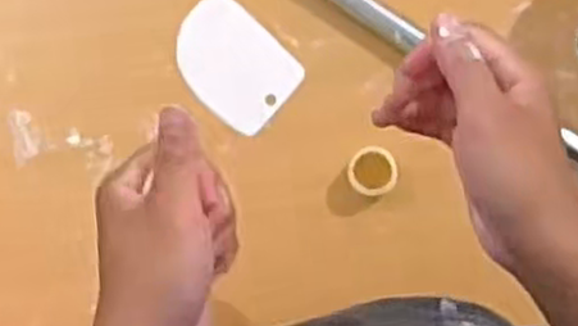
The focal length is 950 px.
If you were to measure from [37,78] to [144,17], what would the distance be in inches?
4.26

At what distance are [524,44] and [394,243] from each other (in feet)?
0.671

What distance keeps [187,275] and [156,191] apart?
4.4 cm

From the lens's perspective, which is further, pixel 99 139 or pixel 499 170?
pixel 99 139

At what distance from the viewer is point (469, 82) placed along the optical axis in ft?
1.591

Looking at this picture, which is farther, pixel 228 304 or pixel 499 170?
pixel 228 304

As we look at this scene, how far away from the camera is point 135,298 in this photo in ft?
1.548

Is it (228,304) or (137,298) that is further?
(228,304)

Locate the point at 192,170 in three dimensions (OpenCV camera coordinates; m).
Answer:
(-0.049, 0.004, 0.482)

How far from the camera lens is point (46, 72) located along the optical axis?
2.747 ft

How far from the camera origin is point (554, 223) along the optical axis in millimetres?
480

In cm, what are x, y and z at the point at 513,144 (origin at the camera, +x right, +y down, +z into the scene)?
(11.3, -0.9, 48.1)

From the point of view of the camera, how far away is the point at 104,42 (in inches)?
32.89

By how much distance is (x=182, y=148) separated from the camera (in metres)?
0.479

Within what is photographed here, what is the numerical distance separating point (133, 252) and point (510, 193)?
0.192 m

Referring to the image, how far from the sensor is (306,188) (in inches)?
31.94

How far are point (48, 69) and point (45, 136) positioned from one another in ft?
0.194

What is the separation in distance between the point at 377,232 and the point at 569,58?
0.220 meters

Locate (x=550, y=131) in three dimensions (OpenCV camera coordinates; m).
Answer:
(0.133, -0.016, 0.485)

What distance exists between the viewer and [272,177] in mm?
811

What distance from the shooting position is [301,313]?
2.673ft
